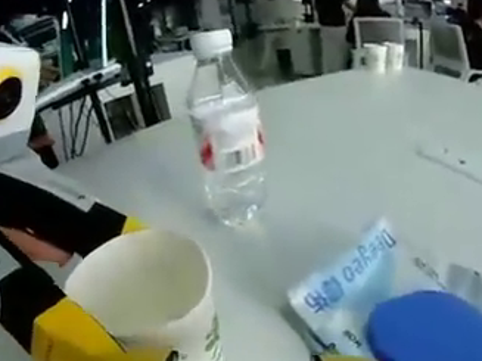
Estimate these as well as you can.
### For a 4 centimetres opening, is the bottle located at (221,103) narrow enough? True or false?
False

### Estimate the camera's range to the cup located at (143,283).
15.2 centimetres

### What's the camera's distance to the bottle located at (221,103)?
23.0 centimetres

